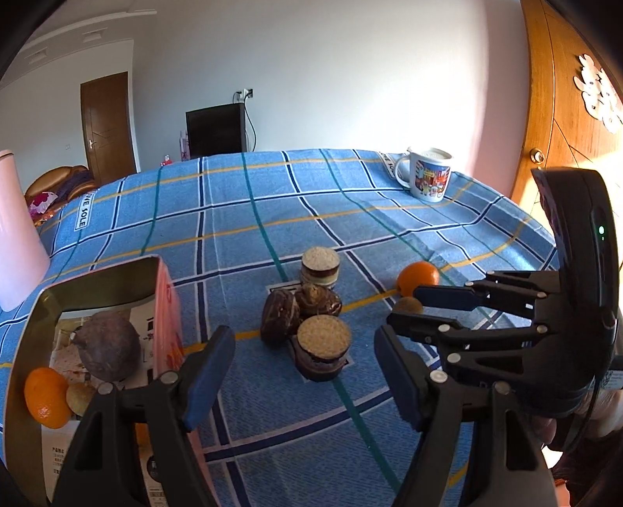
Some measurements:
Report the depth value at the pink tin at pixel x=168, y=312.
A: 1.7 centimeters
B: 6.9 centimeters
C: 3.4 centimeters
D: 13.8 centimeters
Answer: D: 13.8 centimeters
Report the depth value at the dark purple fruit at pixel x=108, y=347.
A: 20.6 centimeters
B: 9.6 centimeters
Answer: B: 9.6 centimeters
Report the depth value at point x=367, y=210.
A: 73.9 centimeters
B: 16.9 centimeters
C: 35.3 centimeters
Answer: C: 35.3 centimeters
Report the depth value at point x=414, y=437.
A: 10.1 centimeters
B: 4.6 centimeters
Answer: A: 10.1 centimeters
